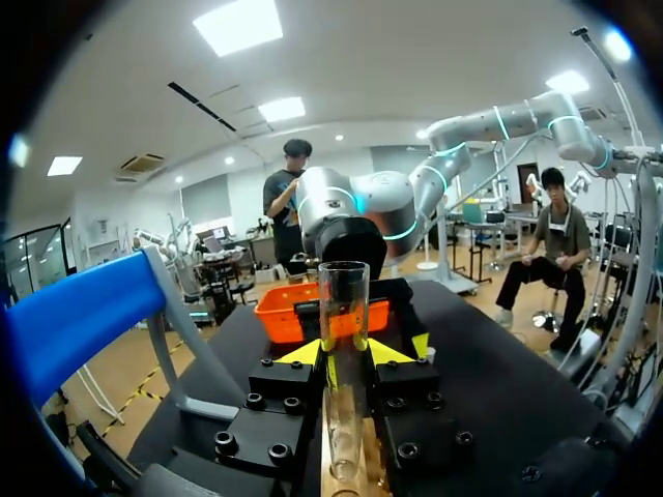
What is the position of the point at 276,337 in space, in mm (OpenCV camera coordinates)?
(-145, 171, 448)

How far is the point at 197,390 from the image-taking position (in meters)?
0.291

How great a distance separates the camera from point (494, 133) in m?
0.422

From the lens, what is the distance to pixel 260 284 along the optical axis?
3490mm

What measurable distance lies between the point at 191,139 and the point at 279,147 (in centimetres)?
190.4

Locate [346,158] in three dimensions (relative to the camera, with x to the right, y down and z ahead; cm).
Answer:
(10.5, -246.1, 500.5)

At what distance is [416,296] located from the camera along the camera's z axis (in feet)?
1.992

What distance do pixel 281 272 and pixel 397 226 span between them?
3.436m

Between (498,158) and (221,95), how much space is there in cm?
644.4

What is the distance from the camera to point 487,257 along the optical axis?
3.306m

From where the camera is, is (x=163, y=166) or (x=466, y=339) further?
(x=163, y=166)

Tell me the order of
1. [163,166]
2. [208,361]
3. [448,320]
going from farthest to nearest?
1. [163,166]
2. [448,320]
3. [208,361]

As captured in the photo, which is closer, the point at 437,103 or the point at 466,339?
the point at 466,339

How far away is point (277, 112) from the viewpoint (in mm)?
2490

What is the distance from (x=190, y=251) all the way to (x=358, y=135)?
147.87 inches

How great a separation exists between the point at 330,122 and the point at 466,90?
2.305m

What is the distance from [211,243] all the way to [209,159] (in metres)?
2.434

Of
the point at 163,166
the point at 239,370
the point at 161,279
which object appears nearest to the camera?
the point at 161,279

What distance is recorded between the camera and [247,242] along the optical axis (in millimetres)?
4656

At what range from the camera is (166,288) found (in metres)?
0.189

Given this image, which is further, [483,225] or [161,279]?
[483,225]

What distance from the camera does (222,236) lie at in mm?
4949

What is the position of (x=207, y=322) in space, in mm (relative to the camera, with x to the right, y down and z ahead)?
(-1604, 755, 2198)
